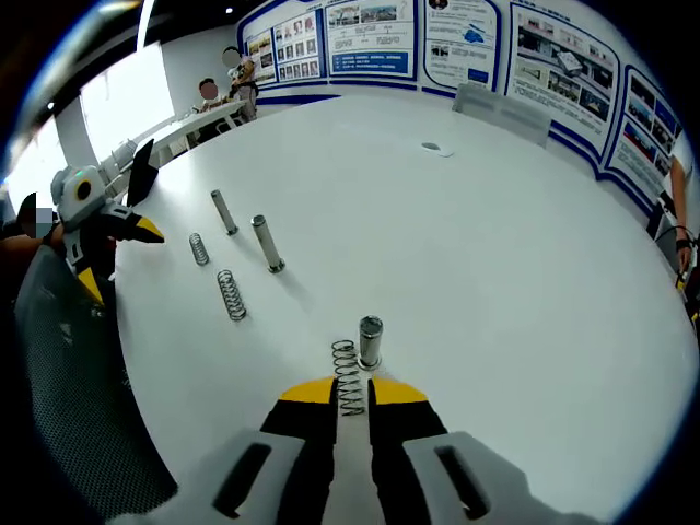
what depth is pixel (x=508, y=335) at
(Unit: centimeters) 15.5cm
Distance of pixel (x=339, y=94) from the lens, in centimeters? 220.1cm
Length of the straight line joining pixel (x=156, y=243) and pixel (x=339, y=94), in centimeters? 285.7cm
